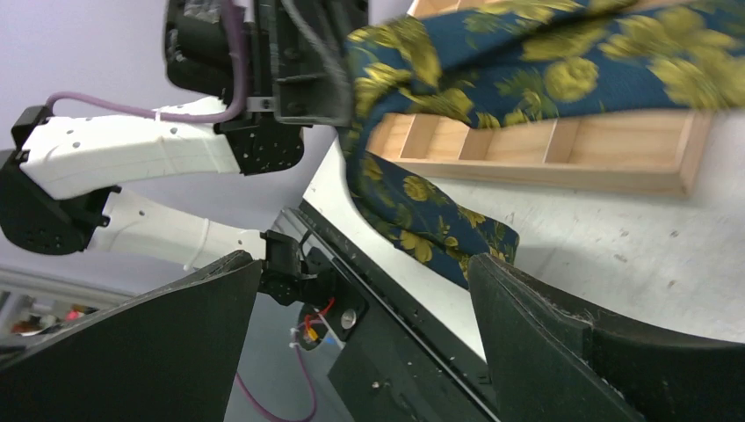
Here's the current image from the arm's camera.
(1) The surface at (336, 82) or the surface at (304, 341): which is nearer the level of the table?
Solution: The surface at (304, 341)
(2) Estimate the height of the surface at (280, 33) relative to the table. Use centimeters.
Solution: Roughly 32.8 cm
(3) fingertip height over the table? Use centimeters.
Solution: Roughly 28.7 cm
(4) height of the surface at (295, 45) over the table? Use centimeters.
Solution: Roughly 31.9 cm
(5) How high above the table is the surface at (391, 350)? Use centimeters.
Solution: Roughly 0.0 cm
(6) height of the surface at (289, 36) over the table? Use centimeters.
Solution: Roughly 32.3 cm
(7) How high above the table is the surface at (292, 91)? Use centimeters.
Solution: Roughly 31.0 cm
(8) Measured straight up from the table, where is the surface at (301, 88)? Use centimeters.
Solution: Roughly 30.8 cm
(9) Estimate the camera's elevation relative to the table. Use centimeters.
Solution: Roughly 38.1 cm
